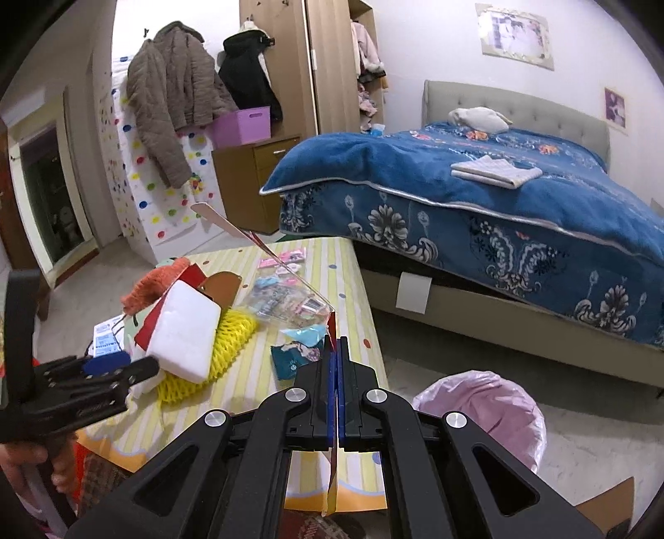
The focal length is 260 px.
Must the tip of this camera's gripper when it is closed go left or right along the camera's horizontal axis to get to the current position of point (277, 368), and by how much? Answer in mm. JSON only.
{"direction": "left", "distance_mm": 63}

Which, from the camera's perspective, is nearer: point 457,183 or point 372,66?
point 457,183

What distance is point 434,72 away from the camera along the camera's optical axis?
1669mm

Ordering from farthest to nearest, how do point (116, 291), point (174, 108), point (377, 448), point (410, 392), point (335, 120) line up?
point (335, 120) → point (116, 291) → point (174, 108) → point (410, 392) → point (377, 448)

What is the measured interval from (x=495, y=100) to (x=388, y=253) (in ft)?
6.953

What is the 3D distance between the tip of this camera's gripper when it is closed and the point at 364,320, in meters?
0.251

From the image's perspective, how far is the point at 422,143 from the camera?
0.796 metres

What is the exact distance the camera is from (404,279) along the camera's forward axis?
2.078 feet

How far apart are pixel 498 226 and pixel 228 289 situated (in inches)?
19.79

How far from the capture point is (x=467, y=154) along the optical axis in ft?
1.927

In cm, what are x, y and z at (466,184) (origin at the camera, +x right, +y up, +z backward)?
(25.6, 19.1, -42.8)

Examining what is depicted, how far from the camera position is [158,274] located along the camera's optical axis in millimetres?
270

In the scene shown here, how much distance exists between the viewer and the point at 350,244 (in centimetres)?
59.4

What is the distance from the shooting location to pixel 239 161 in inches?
53.32

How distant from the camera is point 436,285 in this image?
1.979ft

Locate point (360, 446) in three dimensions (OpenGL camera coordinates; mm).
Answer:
(8, -50, -66)

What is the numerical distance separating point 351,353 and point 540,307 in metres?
0.476

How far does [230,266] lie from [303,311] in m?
0.235

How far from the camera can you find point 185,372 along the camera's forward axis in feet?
0.693

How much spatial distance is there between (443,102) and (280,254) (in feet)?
7.416

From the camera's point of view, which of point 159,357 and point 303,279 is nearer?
point 159,357

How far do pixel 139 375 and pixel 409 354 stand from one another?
2.469ft

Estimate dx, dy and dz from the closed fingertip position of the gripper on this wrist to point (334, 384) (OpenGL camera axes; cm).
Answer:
(-0.1, -0.2, 3.8)

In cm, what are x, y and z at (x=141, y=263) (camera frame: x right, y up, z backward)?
(-145.7, 14.4, -152.4)

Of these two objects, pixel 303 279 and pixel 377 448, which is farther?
pixel 303 279

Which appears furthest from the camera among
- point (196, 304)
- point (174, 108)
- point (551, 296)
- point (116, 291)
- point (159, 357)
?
point (116, 291)

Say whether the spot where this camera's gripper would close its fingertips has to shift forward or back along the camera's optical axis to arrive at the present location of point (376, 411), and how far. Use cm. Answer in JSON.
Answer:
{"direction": "back", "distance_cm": 5.8}
